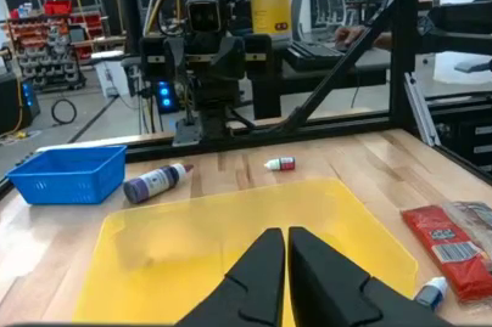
1. How much further along its pointing direction must the tool tip go to reach the level of the yellow tray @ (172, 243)? No need to be exact.
0.30 m
2. Please report the left/right offset of the yellow tray from the gripper. No need to be exact.
left 0.10 m
3. Would you say the end effector should go up or down, in its camera view, to point directly at the yellow tray?
down
